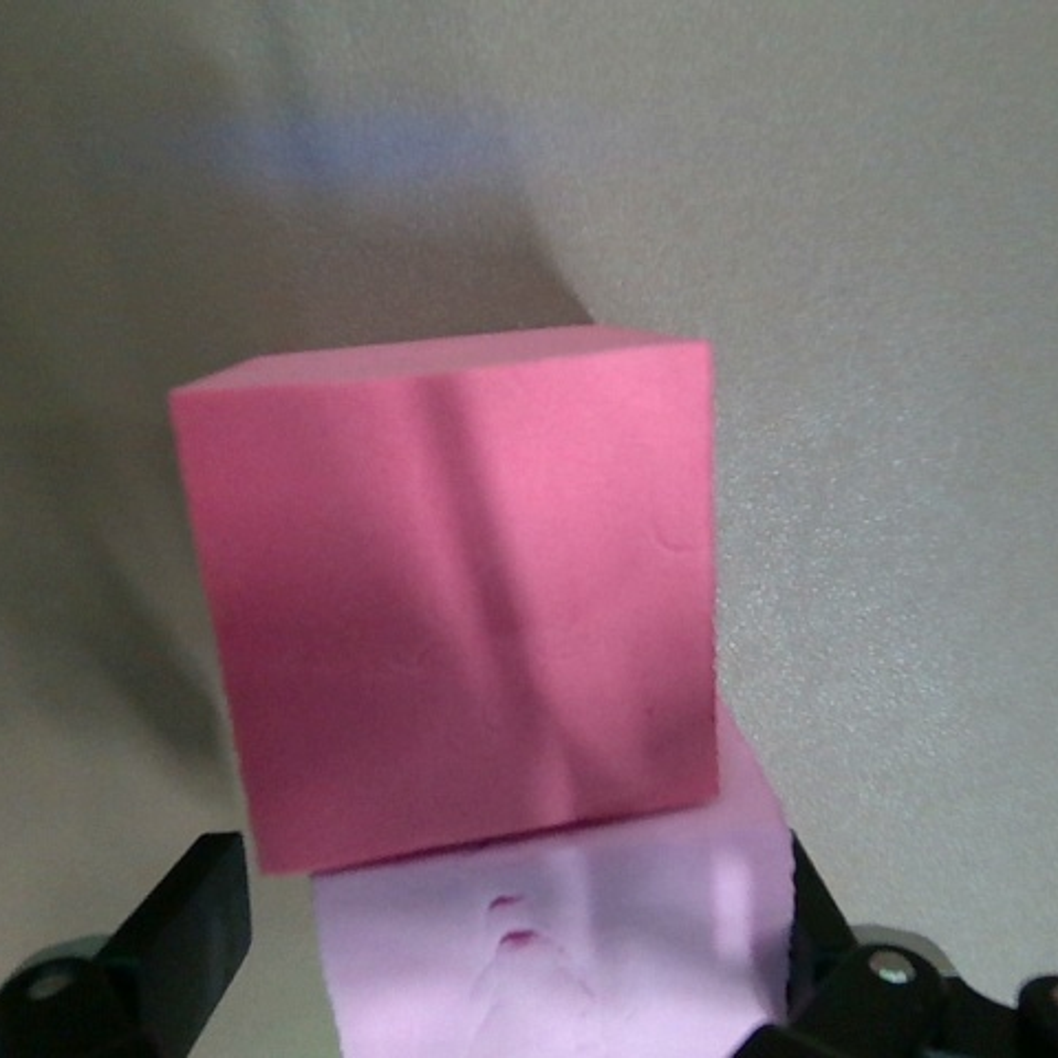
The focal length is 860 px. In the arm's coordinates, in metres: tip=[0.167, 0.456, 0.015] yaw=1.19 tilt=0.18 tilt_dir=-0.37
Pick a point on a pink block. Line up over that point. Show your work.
Pink block: at (552, 962)
Where the gripper would land: (499, 842)
Offset right in the picture ≈ 0.011 m
Offset up in the picture ≈ 0.014 m (as if seen from straight overhead; perspective puts the point's pixel below the landing spot)
Picture right, in the arm's axes = (cos(yaw), sin(yaw)) = (cos(1.19), sin(1.19)) = (0.372, 0.928)
Picture up, in the arm's axes = (-sin(yaw), cos(yaw)) = (-0.928, 0.372)
Move = offset right × picture right + offset up × picture up = 0.011 × (0.372, 0.928) + 0.014 × (-0.928, 0.372) = (-0.009, 0.015) m
Target = tip + move = (0.167, 0.456) + (-0.009, 0.015) = (0.158, 0.471) m
Distance to move = √((-0.009)² + 0.015²) = 0.017 m
Lined up already (within 0.02 m)? 0.017 < 0.02, so yes
